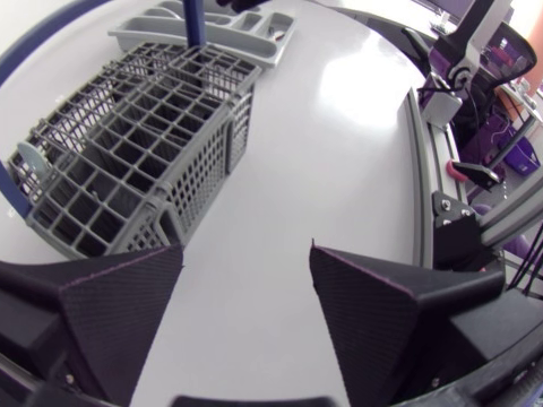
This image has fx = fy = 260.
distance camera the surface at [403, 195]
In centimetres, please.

32.5cm

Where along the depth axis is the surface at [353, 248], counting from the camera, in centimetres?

27.4cm

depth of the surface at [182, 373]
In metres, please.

0.184m

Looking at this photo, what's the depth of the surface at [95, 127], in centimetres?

14.9cm

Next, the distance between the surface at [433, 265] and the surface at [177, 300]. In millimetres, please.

265mm

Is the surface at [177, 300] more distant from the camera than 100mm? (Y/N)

Y

